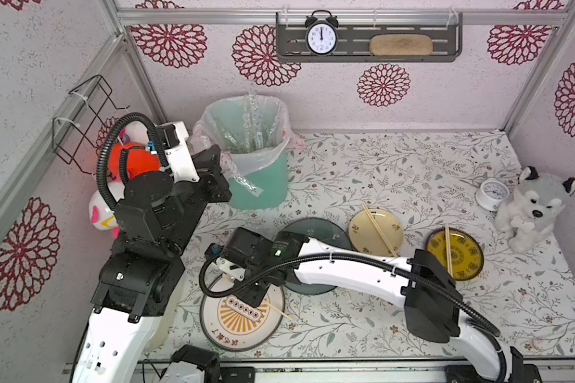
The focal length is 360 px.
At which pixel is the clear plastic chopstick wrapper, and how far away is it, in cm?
(254, 189), 66.7 cm
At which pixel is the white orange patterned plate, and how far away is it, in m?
(229, 320), 0.839 m
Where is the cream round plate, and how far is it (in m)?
(364, 236), 0.971 m
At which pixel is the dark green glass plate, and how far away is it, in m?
(323, 230), 0.987 m
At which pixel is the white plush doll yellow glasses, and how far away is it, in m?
(104, 217), 0.809 m
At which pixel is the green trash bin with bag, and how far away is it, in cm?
(253, 137), 93.1 cm
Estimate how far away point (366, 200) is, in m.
1.07
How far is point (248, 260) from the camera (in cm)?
62.0
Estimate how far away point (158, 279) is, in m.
0.43
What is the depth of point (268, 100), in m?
0.96
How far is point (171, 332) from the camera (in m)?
0.83
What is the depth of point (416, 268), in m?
0.53
